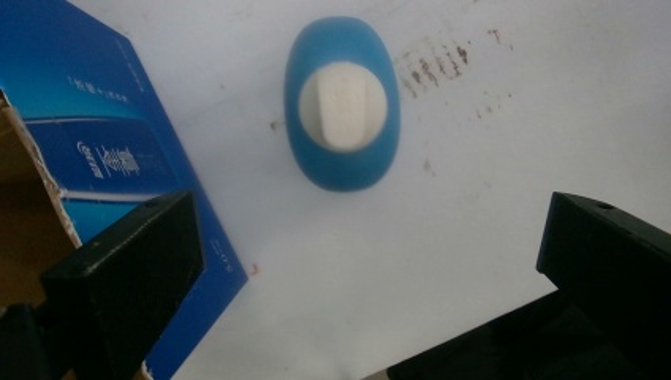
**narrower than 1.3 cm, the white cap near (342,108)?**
no

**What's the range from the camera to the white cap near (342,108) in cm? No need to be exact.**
12 cm

